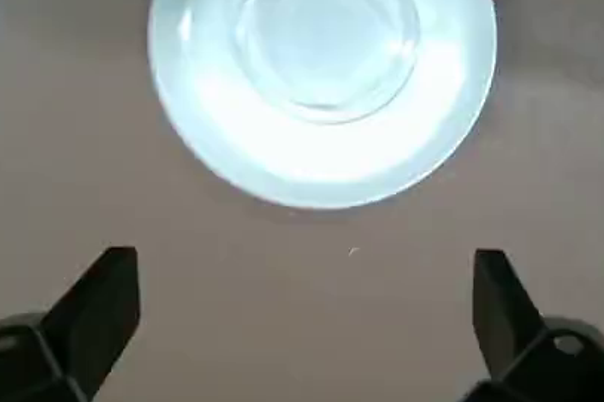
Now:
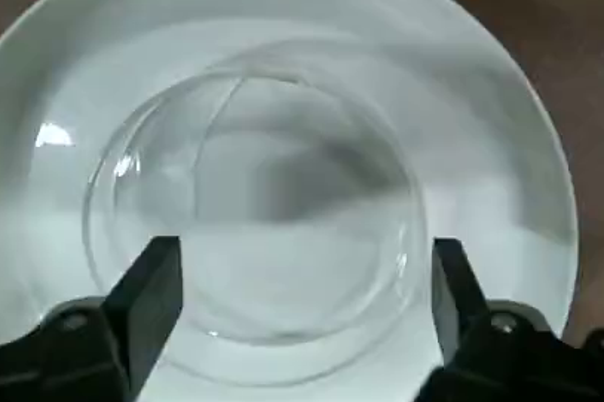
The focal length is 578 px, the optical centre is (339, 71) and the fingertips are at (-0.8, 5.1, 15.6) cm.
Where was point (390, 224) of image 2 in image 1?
[399, 40]
